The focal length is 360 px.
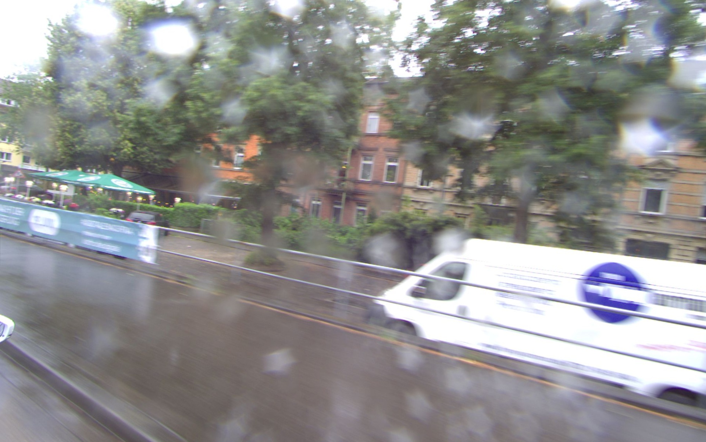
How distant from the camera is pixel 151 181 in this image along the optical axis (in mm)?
37230

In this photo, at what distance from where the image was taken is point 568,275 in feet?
18.9

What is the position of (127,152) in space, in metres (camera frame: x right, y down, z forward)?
(-18.16, -6.03, 29.02)

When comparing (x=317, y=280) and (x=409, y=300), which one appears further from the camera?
(x=317, y=280)

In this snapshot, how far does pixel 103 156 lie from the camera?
1208 inches

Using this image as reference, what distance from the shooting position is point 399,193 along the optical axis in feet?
90.1

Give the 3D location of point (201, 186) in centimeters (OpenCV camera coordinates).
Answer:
(-1464, -405, 3471)

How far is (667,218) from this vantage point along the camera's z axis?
2058 cm

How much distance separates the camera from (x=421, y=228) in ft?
62.7

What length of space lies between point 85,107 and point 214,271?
2293cm

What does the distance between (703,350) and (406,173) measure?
2298 cm

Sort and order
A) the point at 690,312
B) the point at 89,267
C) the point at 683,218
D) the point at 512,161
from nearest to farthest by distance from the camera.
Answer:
the point at 690,312 < the point at 89,267 < the point at 512,161 < the point at 683,218

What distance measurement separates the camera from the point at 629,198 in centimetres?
2139

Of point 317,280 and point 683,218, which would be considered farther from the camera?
point 683,218

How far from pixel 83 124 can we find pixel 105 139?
2.09 meters

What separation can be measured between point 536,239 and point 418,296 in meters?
14.4

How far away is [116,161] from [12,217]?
24.9 m

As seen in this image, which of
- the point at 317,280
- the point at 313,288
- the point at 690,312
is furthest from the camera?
the point at 317,280

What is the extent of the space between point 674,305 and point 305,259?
17577 mm

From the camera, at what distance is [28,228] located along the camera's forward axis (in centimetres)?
896

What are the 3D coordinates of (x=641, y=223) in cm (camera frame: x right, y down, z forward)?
(1667, -40, 2113)

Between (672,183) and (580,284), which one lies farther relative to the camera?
(672,183)

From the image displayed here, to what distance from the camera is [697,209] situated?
66.2 ft
